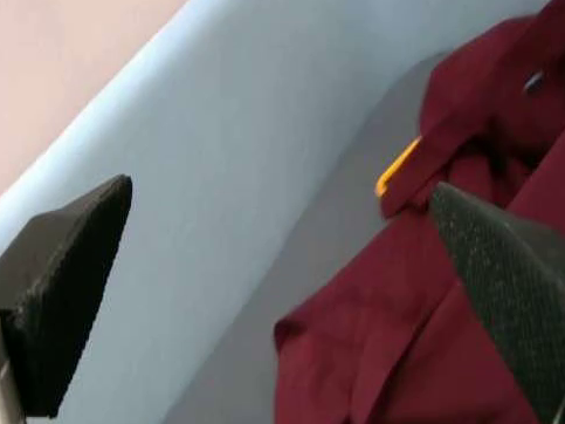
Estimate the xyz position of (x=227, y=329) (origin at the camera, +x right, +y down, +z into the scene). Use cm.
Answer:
(-10.2, 16.1, 69.3)

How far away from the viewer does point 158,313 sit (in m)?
0.623

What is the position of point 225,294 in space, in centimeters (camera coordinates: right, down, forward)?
(-10.6, 11.3, 69.0)

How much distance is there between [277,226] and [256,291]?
10.1cm

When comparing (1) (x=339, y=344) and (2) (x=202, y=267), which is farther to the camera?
(2) (x=202, y=267)

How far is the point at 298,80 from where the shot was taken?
741mm

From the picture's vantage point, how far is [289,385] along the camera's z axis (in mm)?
495

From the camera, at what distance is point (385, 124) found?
80.2cm

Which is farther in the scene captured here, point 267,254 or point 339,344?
point 267,254

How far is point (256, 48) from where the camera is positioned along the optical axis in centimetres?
67.5

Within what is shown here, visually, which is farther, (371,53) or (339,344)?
(371,53)

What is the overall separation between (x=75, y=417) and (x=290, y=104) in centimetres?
54.1

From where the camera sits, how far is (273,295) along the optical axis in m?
0.673

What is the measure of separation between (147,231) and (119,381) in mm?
185

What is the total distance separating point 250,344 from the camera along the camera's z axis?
2.063 ft

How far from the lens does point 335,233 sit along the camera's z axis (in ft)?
2.192

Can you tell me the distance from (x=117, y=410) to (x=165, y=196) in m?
0.269

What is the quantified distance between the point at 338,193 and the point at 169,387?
1.323 feet

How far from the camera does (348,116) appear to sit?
0.816 metres

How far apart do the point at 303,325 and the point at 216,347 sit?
22.4 cm

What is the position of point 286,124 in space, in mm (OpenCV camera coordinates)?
(5, -125, 732)
